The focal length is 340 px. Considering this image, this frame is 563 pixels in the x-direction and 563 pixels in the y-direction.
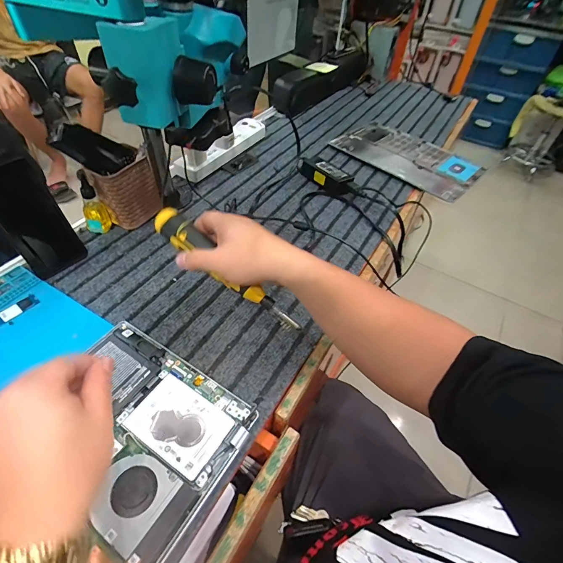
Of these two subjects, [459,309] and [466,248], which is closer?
[459,309]

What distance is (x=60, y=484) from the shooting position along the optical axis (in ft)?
0.682

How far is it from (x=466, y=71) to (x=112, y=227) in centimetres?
150.0

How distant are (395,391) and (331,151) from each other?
1.893 ft

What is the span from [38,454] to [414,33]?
129.4 cm

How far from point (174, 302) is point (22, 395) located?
264mm

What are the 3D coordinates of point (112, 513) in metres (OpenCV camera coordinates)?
(-0.154, 0.211, 0.306)

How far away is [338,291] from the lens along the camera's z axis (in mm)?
361

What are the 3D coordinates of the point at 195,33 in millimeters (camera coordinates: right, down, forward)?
(-112, -326, 441)

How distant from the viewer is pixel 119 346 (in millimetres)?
411

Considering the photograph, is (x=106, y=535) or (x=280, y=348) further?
(x=280, y=348)

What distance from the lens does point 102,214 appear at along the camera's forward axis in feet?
1.845

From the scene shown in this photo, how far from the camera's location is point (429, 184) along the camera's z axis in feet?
2.341

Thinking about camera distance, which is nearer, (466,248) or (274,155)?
(274,155)

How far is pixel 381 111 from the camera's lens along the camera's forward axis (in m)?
0.928

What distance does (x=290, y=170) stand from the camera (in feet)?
2.370

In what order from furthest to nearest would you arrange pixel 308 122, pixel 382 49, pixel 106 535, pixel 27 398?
pixel 382 49
pixel 308 122
pixel 106 535
pixel 27 398

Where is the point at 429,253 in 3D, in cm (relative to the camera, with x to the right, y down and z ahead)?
(80.6, -15.4, 182.7)

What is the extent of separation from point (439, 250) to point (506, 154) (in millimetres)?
865

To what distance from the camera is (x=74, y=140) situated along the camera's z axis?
0.452 m

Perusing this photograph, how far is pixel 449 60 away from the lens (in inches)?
47.33

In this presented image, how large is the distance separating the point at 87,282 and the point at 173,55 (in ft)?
1.074

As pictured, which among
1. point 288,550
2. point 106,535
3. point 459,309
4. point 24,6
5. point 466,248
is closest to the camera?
point 106,535
